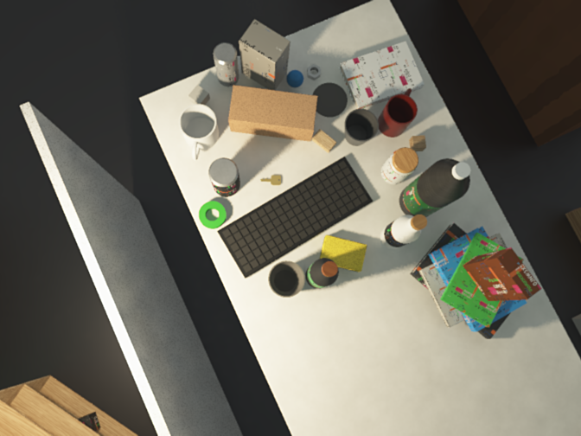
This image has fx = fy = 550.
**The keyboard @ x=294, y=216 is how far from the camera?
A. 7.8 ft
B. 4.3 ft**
B. 4.3 ft

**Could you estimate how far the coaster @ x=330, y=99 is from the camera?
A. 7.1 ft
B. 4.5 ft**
B. 4.5 ft

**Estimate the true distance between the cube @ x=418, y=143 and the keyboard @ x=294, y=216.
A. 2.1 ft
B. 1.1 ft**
B. 1.1 ft

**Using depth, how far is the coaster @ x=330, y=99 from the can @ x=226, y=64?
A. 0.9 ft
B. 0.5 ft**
A. 0.9 ft

